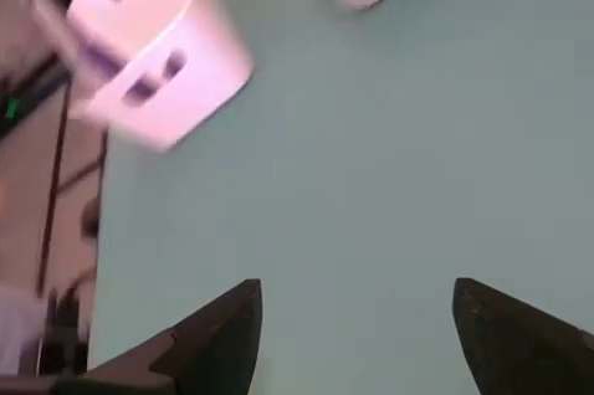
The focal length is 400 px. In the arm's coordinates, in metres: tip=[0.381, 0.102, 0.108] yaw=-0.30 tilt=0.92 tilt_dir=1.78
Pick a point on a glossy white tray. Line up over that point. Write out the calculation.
Glossy white tray: pixel (160, 68)
Going straight down, the gripper lands at: (461, 340)
Error right in the picture ≈ -0.169 m
Error up in the picture ≈ 0.196 m
Picture right, in the arm's axes = (cos(yaw), sin(yaw)) = (cos(-0.30), sin(-0.30)) = (0.955, -0.296)
Picture up, in the arm's axes = (-sin(yaw), cos(yaw)) = (0.296, 0.955)
Move = error right × picture right + error up × picture up = -0.169 × (0.955, -0.296) + 0.196 × (0.296, 0.955) = (-0.103, 0.237) m
New position = tip + move = (0.381, 0.102) + (-0.103, 0.237) = (0.278, 0.339) m
Length of the move = √((-0.103)² + 0.237²) = 0.258 m
Lined up before moving (within 0.02 m)? 0.258 ≥ 0.02, so no
